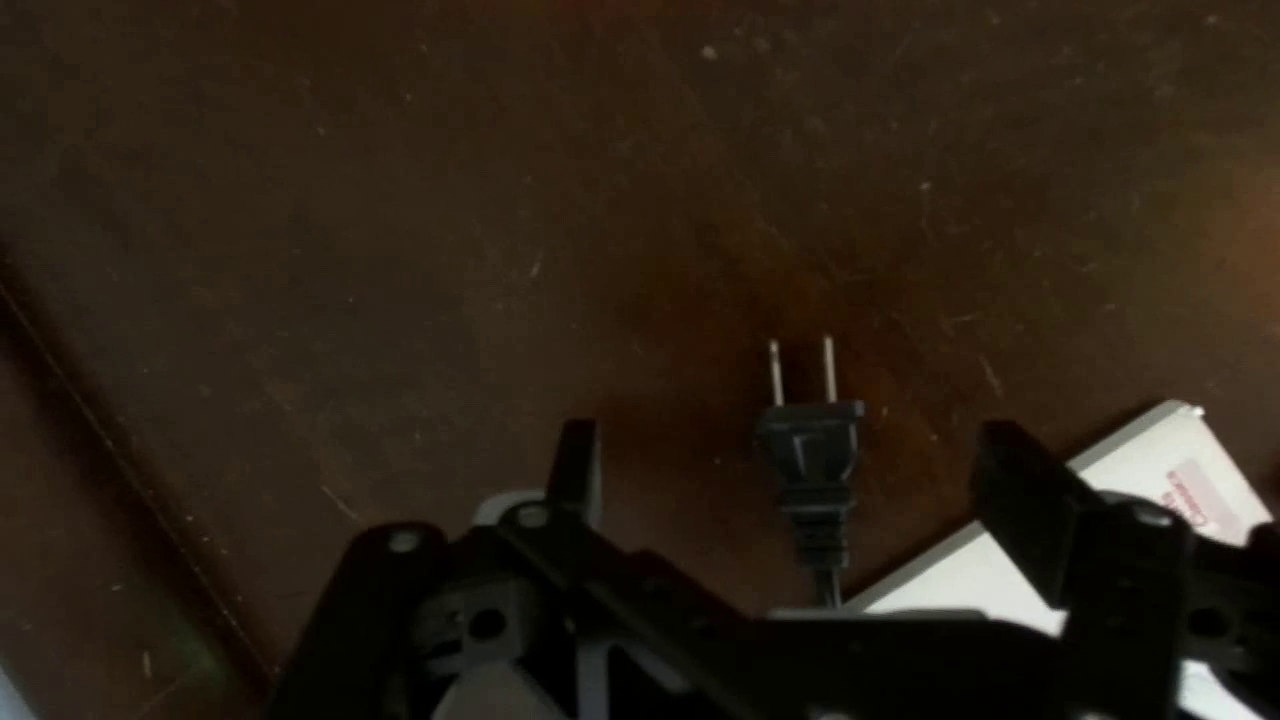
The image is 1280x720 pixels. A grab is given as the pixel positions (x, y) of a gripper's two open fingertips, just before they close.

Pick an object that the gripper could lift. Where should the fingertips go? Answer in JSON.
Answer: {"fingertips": [[705, 443], [895, 471]]}

